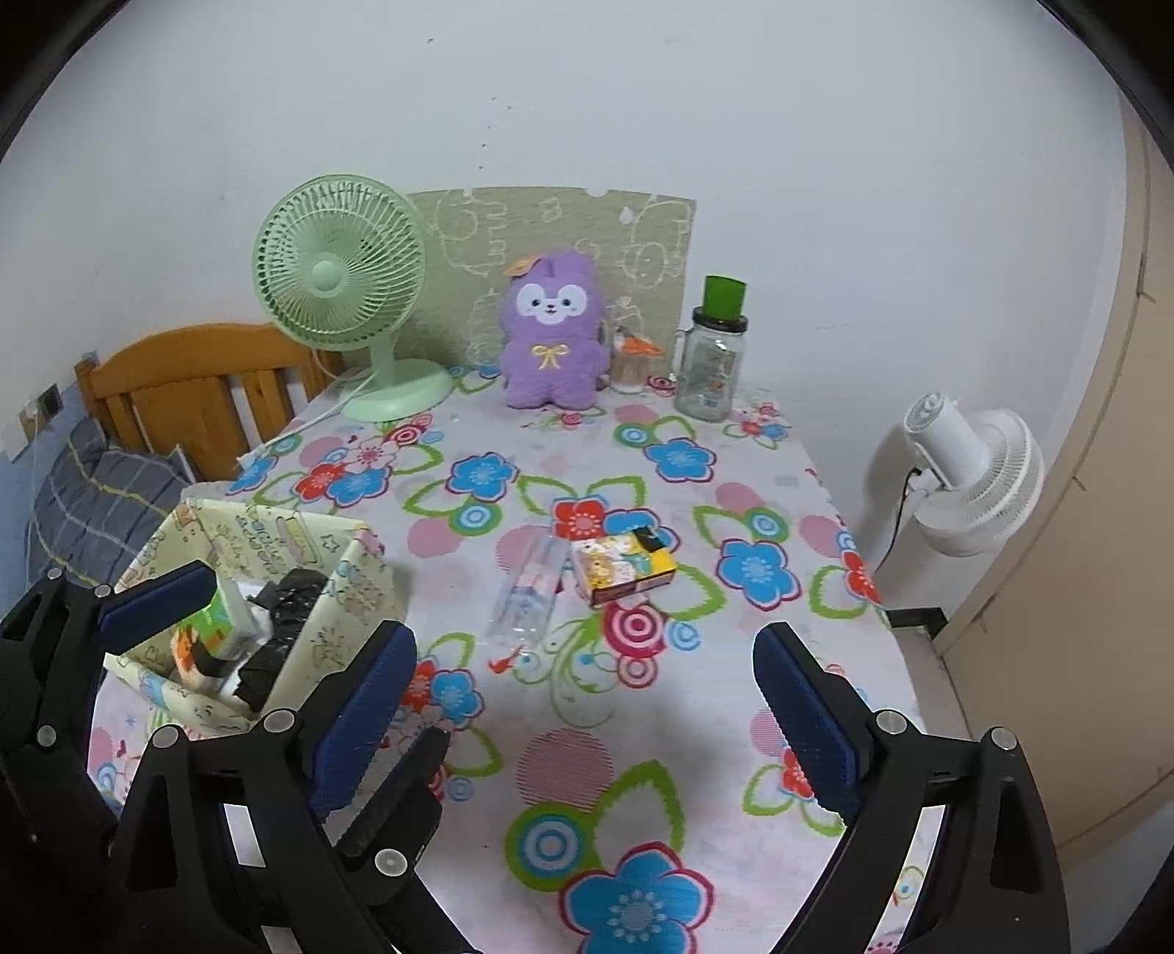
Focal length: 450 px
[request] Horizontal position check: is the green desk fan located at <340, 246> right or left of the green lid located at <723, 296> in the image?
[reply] Left
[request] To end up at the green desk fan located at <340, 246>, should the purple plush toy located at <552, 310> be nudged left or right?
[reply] Left
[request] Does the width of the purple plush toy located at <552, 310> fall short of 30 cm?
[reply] Yep
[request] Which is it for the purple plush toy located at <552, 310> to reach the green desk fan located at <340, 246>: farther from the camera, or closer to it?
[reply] Closer
